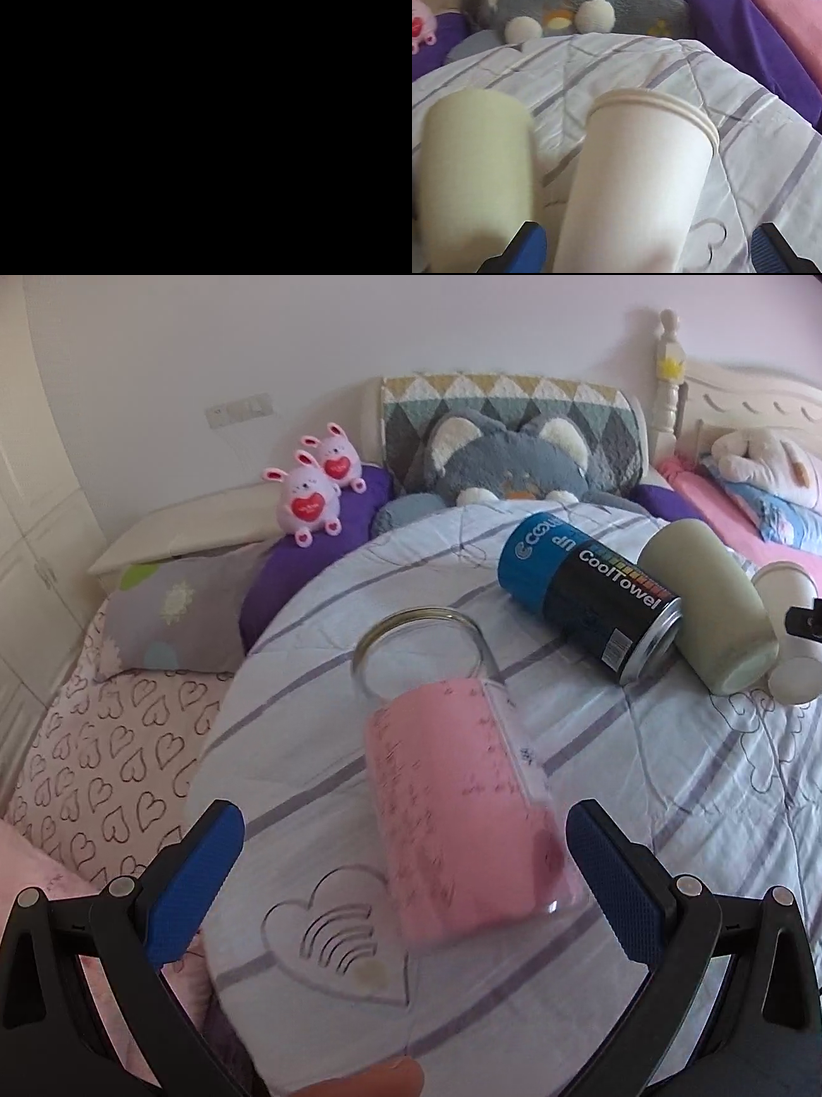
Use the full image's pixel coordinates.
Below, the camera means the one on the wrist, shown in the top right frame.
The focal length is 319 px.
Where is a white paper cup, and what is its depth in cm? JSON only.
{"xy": [638, 198], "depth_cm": 12.9}
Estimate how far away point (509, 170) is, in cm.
14.8
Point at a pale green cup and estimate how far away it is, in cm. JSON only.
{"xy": [476, 173], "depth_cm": 13.7}
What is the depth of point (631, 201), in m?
0.128
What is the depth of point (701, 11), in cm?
62.6
